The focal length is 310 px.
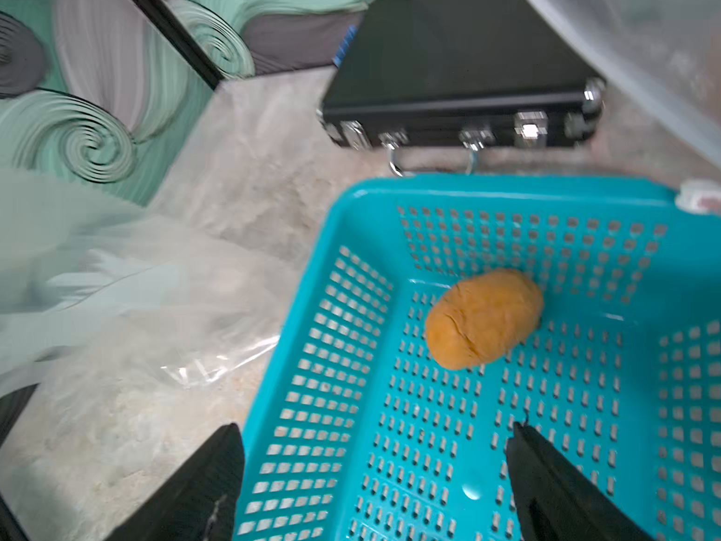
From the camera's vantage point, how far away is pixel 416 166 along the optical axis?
357 millimetres

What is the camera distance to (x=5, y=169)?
500mm

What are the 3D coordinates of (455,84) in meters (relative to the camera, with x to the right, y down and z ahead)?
(0.093, -0.168, 0.296)

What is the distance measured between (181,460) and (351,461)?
7.75 inches

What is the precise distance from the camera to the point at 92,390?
1.438ft

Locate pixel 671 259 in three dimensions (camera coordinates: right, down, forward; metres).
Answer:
(0.180, -0.006, 0.171)

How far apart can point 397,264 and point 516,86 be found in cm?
18.1

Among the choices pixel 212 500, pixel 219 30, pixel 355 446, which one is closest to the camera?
pixel 212 500

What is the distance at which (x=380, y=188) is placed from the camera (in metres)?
0.238

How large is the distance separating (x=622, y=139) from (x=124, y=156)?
77.5 centimetres

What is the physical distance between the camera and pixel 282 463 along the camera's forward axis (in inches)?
8.94

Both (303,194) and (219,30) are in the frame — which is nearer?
(303,194)

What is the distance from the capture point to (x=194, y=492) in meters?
0.073

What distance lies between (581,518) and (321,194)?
1.262ft

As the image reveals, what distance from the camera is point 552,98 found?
25.6 centimetres

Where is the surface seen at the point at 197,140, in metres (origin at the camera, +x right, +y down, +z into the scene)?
(-0.296, -0.222, 0.585)

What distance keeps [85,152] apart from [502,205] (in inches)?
27.58

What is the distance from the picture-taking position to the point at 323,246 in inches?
9.49

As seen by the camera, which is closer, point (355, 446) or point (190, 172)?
point (355, 446)

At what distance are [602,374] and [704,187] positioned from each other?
13.5 centimetres

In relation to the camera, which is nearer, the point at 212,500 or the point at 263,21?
the point at 212,500

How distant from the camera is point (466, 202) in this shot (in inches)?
8.17

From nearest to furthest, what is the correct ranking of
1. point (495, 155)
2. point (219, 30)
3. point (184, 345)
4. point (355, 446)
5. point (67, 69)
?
point (355, 446) < point (495, 155) < point (184, 345) < point (67, 69) < point (219, 30)
